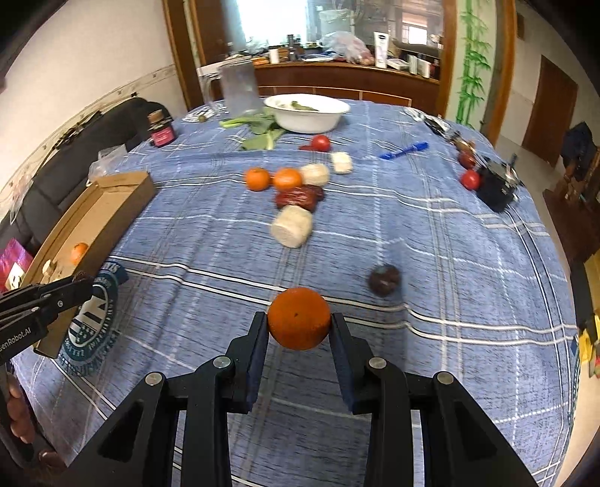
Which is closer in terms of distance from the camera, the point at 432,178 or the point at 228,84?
the point at 432,178

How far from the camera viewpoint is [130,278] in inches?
8.26

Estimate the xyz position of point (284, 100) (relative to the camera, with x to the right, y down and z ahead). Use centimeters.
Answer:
(-2.4, -31.5, 38.1)

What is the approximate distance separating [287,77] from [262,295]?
3.327 ft

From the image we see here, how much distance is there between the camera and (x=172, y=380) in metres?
0.07

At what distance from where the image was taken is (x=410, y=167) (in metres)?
0.29

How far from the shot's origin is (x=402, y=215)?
0.23m

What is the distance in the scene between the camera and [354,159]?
0.982 feet

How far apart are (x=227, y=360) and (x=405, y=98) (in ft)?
3.29

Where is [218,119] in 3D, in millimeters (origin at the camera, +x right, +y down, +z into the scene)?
(-199, -353, 484)

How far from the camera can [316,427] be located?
0.403 feet

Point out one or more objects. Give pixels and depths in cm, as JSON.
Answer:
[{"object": "orange", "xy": [299, 317], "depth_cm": 10.5}]

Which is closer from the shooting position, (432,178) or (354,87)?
(432,178)

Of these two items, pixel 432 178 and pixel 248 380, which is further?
pixel 432 178

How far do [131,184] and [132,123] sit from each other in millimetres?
1101

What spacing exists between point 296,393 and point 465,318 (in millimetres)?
154

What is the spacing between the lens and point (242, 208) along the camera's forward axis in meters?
0.26

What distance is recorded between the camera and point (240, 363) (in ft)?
0.25
